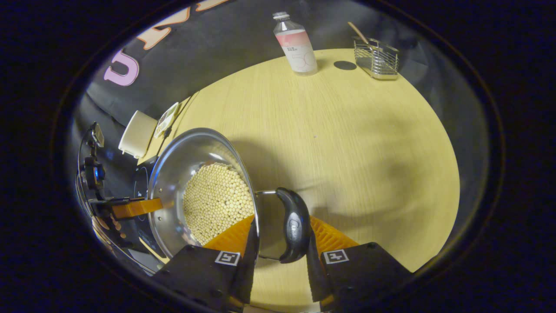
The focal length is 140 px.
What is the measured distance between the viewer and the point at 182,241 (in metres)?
0.19

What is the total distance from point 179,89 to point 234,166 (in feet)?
1.57

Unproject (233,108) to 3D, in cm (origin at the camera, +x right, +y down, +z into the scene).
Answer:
(-10.2, -13.3, 28.6)

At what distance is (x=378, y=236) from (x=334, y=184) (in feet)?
0.35

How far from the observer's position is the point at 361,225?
13.2cm

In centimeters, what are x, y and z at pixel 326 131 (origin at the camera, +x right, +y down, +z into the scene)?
(7.0, -4.7, 19.0)

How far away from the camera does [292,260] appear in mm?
92

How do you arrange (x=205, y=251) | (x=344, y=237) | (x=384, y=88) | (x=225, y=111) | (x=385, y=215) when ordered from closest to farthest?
(x=205, y=251)
(x=344, y=237)
(x=385, y=215)
(x=384, y=88)
(x=225, y=111)

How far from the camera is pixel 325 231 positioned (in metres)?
0.10

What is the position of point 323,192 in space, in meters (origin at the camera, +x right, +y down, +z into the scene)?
(0.057, 0.046, 0.164)

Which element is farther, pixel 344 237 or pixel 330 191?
pixel 330 191

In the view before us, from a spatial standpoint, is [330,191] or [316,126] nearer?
[330,191]

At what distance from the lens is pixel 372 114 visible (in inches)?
6.74

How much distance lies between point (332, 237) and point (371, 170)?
11.2 centimetres

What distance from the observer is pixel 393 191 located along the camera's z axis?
0.13m

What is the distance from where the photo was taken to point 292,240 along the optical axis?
3.76 inches

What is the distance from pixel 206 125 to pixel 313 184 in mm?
291

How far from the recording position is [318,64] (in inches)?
9.83

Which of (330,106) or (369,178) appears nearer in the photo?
(369,178)

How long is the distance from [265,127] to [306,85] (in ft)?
0.42

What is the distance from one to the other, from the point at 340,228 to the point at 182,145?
0.28 metres

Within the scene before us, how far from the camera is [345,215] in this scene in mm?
144

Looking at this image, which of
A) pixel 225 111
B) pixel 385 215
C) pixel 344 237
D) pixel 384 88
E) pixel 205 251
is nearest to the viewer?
pixel 205 251
